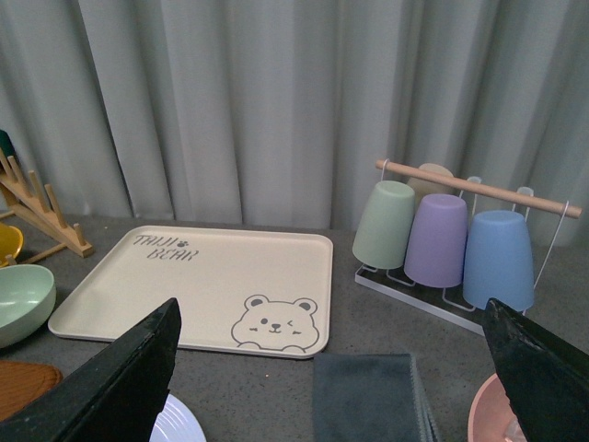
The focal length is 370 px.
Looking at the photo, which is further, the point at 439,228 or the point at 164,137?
the point at 164,137

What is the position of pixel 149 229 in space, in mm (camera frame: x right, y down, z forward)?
(-280, 7, 704)

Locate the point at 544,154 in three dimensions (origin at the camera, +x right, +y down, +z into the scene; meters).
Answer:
(0.435, -0.125, 0.634)

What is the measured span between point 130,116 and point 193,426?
0.505 meters

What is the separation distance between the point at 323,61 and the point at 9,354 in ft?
1.927

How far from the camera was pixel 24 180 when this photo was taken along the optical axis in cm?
67.8

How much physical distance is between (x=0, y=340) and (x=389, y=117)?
61.6 centimetres

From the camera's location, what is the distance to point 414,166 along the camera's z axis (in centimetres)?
66.6

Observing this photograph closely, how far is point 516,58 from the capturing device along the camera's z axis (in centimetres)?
55.2

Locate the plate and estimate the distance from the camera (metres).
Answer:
[177, 426], 0.340 metres

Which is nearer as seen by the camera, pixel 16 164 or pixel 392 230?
pixel 392 230

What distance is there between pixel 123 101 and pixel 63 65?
0.109 meters

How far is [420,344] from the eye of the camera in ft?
1.504

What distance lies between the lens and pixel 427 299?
520 mm

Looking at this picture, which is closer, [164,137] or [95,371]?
[95,371]

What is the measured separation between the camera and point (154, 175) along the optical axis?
68.7 centimetres

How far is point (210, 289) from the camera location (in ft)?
1.809

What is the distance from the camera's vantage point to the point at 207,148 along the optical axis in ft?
2.118
